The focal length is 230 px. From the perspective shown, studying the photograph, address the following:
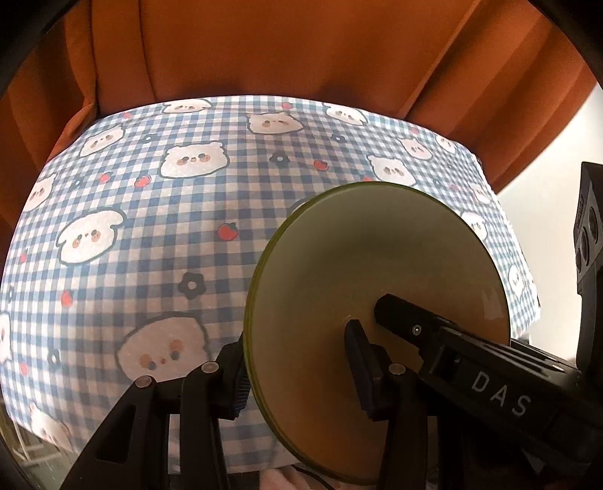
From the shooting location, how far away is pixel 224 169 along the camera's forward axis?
284mm

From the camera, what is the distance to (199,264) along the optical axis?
223 millimetres

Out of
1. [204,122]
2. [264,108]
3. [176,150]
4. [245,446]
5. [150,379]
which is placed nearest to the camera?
[150,379]

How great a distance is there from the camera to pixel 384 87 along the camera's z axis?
0.395 m

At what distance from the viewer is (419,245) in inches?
4.62

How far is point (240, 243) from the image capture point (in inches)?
9.66

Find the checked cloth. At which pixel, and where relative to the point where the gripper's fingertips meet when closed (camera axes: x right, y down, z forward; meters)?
[151, 225], offset (-0.177, -0.079, 0.095)

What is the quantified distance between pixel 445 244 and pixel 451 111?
65.2 cm

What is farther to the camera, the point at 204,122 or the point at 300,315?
the point at 204,122

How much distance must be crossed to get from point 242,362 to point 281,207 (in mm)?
225

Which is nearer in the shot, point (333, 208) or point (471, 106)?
point (333, 208)

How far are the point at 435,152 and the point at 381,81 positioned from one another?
23.4 centimetres

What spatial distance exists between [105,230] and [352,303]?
0.288m

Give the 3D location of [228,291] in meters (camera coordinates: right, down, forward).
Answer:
(-0.074, 0.028, 0.221)

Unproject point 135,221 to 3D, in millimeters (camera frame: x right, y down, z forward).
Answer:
(-201, -51, 222)

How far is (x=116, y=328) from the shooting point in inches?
6.71

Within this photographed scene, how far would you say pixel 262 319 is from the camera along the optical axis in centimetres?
8.1

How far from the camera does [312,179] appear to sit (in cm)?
31.4
